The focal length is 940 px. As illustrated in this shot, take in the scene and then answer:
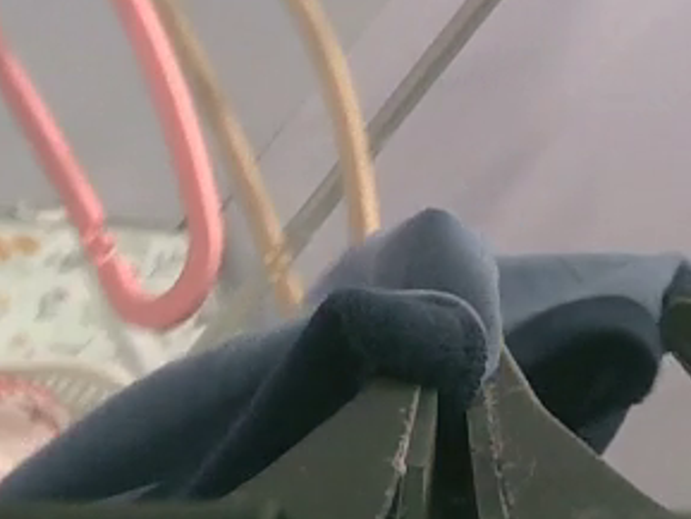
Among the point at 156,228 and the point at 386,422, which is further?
the point at 156,228

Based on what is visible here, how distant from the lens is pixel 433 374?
0.383 ft

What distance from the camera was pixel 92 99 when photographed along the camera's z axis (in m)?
0.944

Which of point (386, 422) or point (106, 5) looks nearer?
point (386, 422)

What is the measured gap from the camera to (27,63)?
0.871 metres

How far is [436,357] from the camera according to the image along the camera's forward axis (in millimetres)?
116

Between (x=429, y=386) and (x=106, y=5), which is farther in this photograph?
(x=106, y=5)

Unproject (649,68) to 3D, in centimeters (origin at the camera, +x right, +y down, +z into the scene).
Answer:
(27.7, -17.4, 82.6)

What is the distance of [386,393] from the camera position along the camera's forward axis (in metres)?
0.112

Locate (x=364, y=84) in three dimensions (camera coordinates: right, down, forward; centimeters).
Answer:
(2.3, -19.4, 104.5)

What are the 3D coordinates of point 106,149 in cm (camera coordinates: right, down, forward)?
(-24.6, -11.5, 101.2)

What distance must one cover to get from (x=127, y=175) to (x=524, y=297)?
89.7cm

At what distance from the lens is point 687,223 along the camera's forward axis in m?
0.798

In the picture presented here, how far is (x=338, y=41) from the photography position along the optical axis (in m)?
1.043

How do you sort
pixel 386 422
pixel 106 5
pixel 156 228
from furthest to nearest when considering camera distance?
pixel 156 228, pixel 106 5, pixel 386 422

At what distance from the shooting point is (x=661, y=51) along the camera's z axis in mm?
819

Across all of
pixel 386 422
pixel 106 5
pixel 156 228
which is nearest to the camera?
pixel 386 422

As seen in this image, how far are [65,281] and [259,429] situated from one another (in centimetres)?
87.5

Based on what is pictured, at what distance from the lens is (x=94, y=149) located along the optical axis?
1.001 meters

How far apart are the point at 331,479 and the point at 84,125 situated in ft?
3.048

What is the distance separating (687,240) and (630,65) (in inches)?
6.76

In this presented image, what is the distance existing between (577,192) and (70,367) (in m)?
0.470

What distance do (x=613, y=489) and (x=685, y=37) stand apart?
2.641 ft
